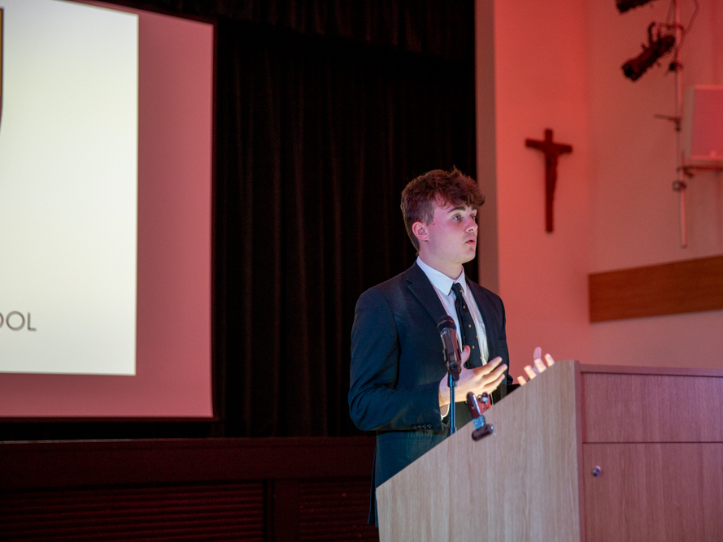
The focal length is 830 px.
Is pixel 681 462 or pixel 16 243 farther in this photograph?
pixel 16 243

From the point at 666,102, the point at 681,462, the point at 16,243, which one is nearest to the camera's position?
the point at 681,462

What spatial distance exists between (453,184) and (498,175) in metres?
3.03

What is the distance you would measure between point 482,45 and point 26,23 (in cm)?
272

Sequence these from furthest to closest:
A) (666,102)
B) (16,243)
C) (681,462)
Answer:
(666,102) > (16,243) > (681,462)

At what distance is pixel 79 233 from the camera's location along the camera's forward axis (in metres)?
4.07

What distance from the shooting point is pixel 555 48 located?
17.7 feet

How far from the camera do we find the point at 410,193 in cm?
225

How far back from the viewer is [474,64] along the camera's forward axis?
5520 mm

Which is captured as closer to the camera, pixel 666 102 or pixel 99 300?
pixel 99 300

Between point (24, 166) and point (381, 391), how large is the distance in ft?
9.00

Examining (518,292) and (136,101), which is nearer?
(136,101)

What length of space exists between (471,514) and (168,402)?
112 inches

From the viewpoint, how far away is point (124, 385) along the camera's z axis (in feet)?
13.5

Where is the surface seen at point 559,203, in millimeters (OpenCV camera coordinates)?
(1273, -433, 5321)

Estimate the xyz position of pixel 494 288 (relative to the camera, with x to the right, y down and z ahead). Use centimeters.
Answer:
(82, 11, 508)

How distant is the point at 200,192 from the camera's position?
4.47 metres

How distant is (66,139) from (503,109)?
2.59 metres

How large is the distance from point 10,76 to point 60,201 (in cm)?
64

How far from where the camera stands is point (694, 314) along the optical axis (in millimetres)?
4613

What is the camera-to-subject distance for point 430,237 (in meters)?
2.18

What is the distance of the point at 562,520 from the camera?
1460mm

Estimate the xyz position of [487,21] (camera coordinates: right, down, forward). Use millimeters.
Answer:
(801, -1586, 5278)
